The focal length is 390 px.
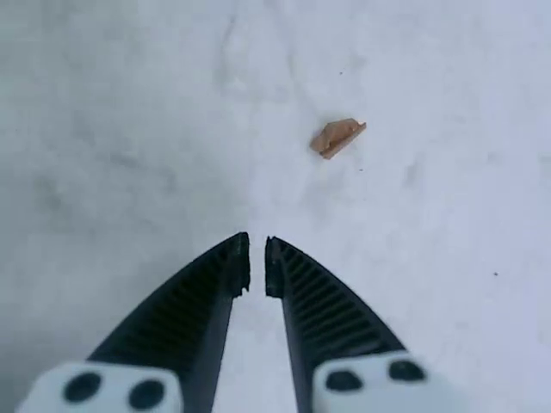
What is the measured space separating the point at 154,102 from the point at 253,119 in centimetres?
4.2

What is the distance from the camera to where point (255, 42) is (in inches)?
6.67

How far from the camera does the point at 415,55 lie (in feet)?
0.58

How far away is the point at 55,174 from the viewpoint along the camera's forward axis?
161 mm

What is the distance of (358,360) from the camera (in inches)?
3.29

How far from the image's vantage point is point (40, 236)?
0.526ft

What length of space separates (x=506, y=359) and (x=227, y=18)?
19.9 centimetres

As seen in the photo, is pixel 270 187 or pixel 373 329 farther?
pixel 270 187

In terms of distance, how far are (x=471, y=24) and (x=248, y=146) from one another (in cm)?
11.7

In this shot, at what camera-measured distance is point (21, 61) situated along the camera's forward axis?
6.25 inches

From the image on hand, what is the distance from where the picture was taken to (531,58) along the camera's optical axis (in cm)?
18.1

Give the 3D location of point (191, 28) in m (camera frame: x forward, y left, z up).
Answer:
(0.167, 0.039, 0.076)

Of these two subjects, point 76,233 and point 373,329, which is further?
point 76,233

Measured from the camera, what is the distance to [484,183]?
0.587ft

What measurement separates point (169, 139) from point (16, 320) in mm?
95

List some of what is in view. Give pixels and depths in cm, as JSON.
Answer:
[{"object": "small brown scrap", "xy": [337, 138], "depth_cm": 17.2}]

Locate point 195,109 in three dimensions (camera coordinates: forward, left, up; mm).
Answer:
(167, 37, 42)
